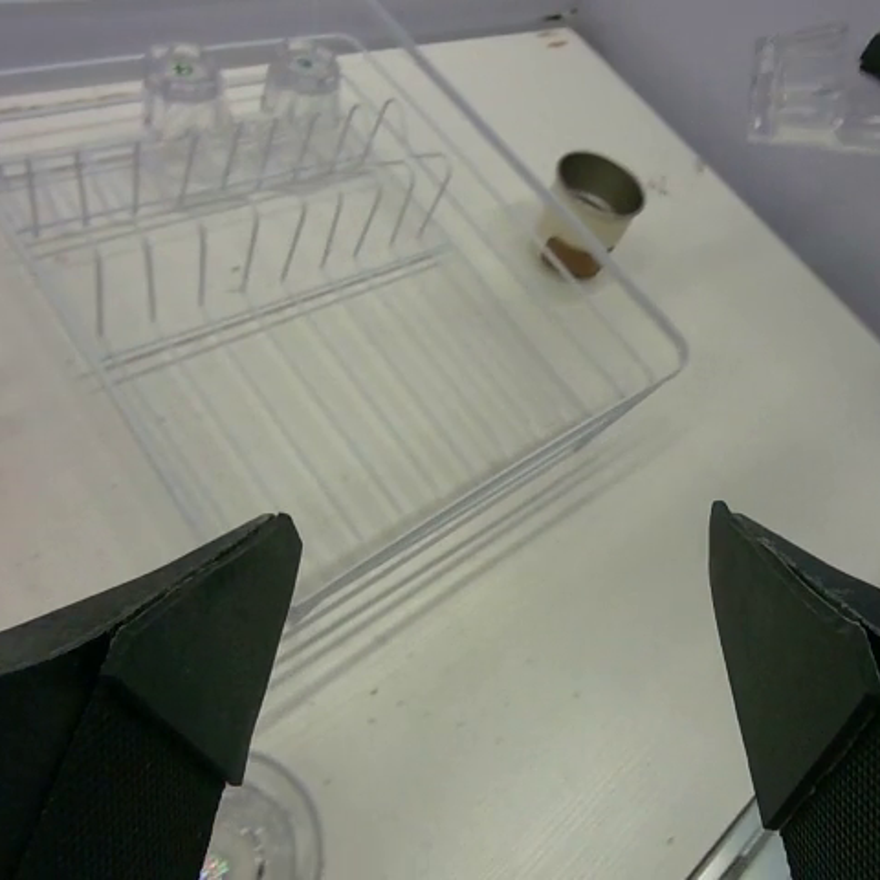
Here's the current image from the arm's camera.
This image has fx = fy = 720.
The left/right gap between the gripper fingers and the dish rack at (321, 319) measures 14.1 centimetres to the left.
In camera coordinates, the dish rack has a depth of 51.0 centimetres.
